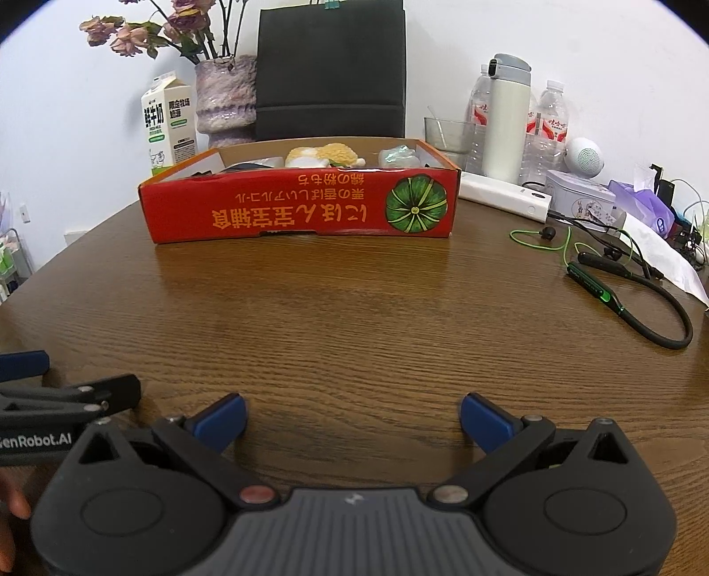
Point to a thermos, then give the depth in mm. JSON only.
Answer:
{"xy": [505, 120], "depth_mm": 381}

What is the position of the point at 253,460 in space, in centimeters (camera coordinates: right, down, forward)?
(-4.6, 6.3, 13.3)

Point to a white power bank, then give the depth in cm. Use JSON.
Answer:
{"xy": [505, 197], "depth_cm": 38.3}

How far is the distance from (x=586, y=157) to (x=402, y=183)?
441 millimetres

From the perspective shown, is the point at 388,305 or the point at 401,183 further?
the point at 401,183

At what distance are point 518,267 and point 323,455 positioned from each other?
0.777 ft

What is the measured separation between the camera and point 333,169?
26.6 cm

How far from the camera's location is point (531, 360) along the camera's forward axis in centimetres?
18.2

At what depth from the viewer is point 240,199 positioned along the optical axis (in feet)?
0.927

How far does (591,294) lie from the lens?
242 mm

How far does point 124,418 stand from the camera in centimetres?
14.3

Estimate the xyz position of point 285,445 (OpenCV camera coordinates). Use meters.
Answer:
(-0.033, 0.057, 0.140)

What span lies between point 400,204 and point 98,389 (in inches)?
10.75

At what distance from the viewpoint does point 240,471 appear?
62 millimetres

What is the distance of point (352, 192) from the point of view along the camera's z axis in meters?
0.280

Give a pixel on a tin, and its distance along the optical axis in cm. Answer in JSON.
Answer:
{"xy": [581, 200], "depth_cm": 36.2}

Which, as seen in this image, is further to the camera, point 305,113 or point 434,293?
point 305,113

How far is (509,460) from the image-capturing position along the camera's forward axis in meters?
0.066

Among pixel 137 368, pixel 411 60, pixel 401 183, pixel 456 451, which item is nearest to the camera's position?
pixel 456 451

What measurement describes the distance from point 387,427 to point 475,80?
0.613 metres
